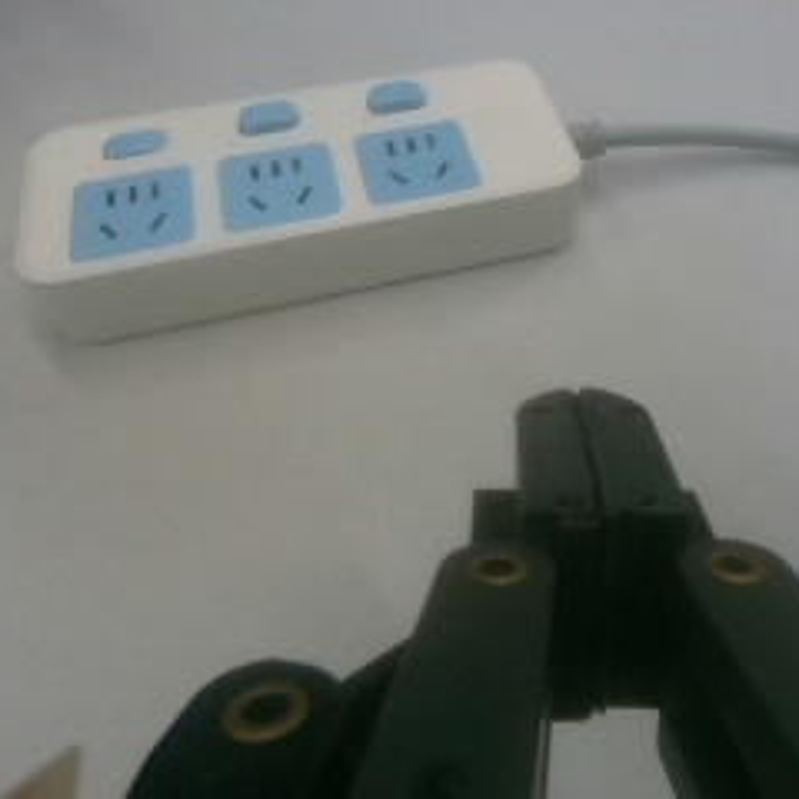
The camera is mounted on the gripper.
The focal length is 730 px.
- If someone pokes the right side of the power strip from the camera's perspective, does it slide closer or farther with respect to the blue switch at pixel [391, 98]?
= farther
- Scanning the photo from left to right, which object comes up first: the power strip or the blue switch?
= the power strip
